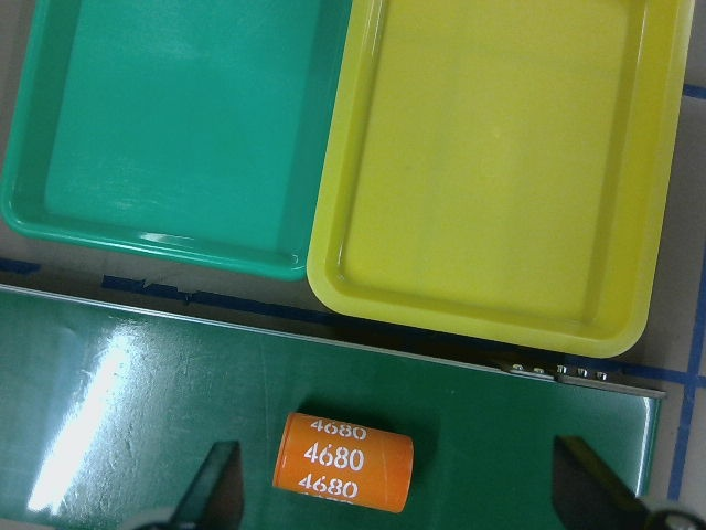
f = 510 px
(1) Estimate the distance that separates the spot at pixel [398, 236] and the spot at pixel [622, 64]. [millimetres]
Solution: 232
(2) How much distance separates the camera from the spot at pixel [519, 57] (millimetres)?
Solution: 416
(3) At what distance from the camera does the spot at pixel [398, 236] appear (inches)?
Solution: 16.2
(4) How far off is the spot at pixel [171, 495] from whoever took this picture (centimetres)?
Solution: 33.7
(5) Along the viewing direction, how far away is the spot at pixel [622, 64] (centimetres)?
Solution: 41.8
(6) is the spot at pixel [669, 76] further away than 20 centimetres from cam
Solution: yes
